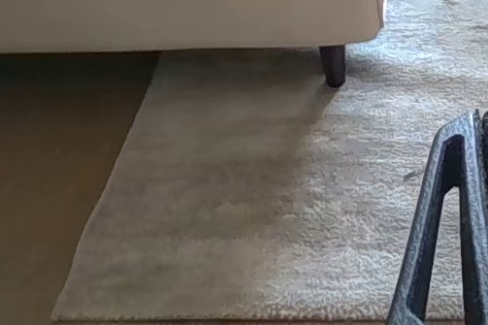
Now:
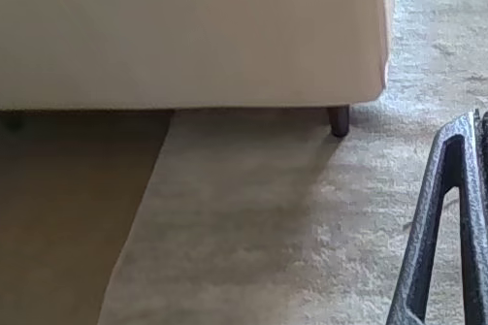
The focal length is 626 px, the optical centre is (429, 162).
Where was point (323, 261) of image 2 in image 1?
[316, 214]
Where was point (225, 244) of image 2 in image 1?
[209, 197]
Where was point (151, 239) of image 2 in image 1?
[129, 192]
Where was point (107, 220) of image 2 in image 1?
[82, 174]
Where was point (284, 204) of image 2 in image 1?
[274, 155]
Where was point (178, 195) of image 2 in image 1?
[159, 147]
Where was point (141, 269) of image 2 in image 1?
[116, 223]
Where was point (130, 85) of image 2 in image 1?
[104, 22]
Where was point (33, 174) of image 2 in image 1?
[4, 127]
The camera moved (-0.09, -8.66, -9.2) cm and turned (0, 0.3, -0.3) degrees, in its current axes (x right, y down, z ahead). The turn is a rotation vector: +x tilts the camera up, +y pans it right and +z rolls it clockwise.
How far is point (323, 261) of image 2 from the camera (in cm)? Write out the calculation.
Match in image 1: (316, 214)
Lens distortion: small
Corrected for the turn = (316, 214) rotated by (0, -0.3, 0.3) degrees = (312, 213)
Disparity in y = 213 - 261 = -48 px
Pixels from centre = 213 - 162 = 51 px
Depth = (focal length * move down - pixels from centre * move ahead) / disparity = (626 * (-8.66) - 51 * (-9.2)) / (-48) = (-5421.16 - (-469.2)) / (-48) = -4951.96 / (-48) = 103.2 cm
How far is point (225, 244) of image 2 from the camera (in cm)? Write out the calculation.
Match in image 1: (209, 197)
Lens distortion: small
Corrected for the turn = (209, 197) rotated by (0, -0.3, 0.3) degrees = (205, 196)
Disparity in y = 196 - 244 = -48 px
Pixels from centre = 196 - 162 = 34 px
Depth = (focal length * move down - pixels from centre * move ahead) / disparity = (626 * (-8.66) - 34 * (-9.2)) / (-48) = (-5421.16 - (-312.8)) / (-48) = -5108.36 / (-48) = 106.4 cm
